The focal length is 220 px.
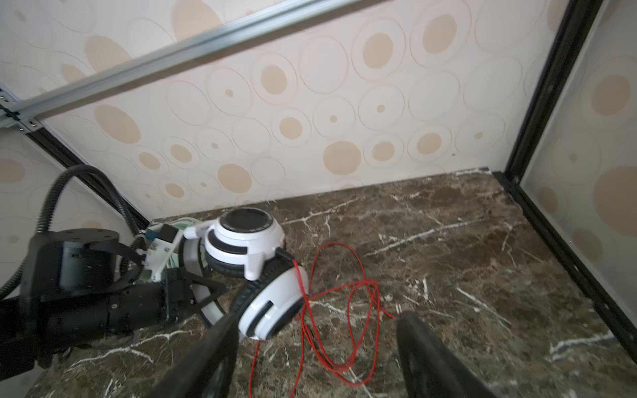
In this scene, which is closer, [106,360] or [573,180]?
[573,180]

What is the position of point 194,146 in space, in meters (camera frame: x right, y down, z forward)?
(-0.344, -0.129, 0.623)

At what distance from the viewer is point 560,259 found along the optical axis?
414mm

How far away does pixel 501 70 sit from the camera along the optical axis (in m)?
0.445

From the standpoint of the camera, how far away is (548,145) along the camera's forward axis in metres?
0.483

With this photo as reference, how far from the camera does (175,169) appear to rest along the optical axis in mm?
680

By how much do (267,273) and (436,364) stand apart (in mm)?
223

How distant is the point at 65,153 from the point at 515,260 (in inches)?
45.02

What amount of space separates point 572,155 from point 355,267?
1.535 feet

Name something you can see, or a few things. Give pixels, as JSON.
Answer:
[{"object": "loose red cord", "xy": [305, 310]}]

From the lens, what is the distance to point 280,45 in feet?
1.460

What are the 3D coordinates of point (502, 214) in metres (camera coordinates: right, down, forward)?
(0.402, 0.037, 0.486)

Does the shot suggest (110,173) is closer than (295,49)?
No

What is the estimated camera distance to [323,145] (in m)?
0.592

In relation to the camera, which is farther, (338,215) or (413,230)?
(338,215)

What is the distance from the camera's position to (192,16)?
41.9 cm

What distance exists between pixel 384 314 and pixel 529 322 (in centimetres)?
22.0

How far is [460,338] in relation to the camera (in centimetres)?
36.1
